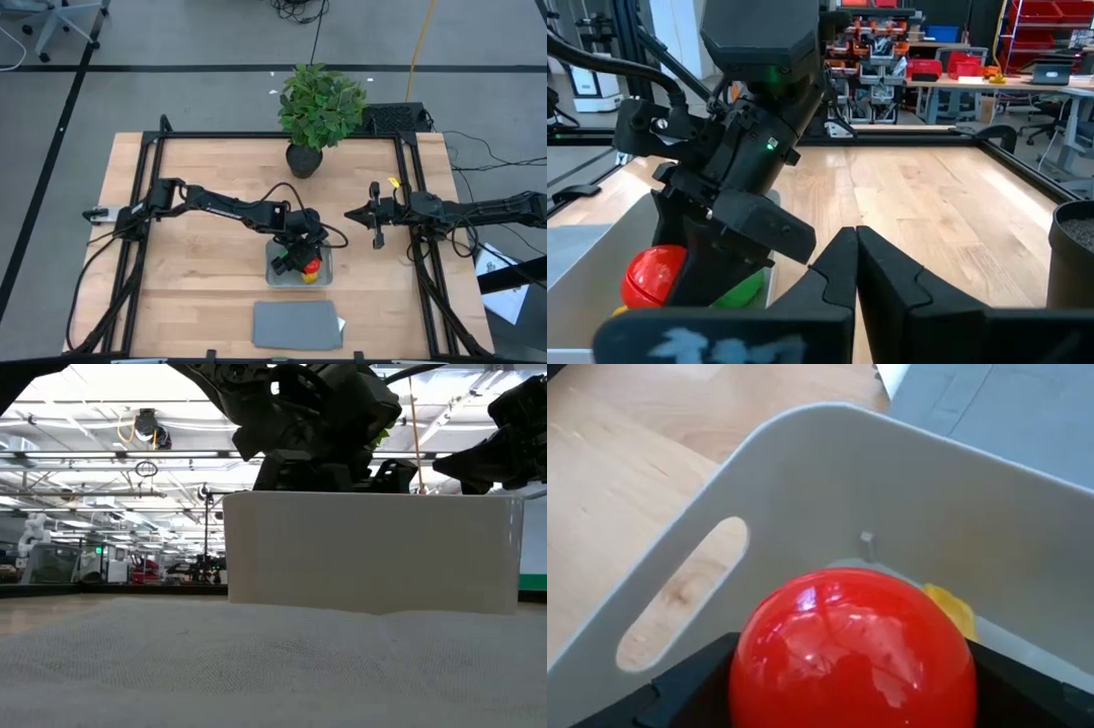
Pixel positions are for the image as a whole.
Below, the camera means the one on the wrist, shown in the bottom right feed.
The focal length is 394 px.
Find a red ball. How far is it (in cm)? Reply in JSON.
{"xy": [851, 682], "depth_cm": 6.9}
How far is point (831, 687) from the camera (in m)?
0.070
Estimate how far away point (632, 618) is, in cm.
10.7
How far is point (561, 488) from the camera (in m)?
0.243
